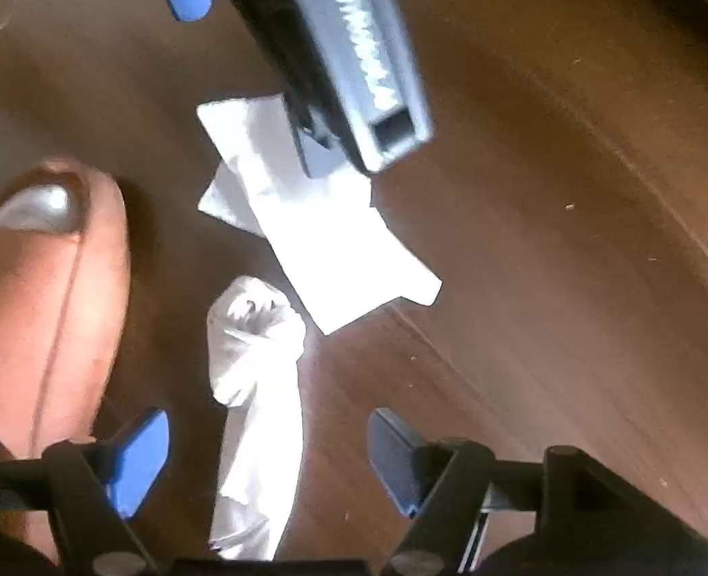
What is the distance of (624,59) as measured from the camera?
0.797 feet

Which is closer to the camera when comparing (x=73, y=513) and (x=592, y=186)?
(x=73, y=513)

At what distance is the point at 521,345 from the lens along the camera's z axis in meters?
0.234

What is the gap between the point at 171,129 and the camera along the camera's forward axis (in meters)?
0.260

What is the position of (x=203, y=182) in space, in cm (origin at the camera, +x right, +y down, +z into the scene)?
(-7.8, -5.6, 25.5)

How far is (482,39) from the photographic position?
9.85 inches

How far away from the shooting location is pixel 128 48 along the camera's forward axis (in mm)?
268

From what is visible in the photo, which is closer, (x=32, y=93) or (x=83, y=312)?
(x=83, y=312)

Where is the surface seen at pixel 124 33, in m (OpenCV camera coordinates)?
(-0.139, -0.164, 0.269)

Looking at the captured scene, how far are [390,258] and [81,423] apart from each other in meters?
0.176

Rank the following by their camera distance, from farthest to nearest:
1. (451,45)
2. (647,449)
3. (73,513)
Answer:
(451,45)
(647,449)
(73,513)

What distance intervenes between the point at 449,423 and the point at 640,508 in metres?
0.166

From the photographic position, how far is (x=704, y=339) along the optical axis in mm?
223

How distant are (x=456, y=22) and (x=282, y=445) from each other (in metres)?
0.241

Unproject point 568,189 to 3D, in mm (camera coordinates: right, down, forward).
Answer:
(110, -49, 238)

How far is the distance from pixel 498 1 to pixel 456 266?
0.159m

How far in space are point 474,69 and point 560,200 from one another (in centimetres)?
8.1

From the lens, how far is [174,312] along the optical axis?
25.3cm

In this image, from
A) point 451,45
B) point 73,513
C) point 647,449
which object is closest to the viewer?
point 73,513

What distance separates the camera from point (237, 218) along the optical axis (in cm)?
23.6

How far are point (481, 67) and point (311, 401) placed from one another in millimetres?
193

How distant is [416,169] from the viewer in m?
0.244

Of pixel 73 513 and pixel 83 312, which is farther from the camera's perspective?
pixel 83 312
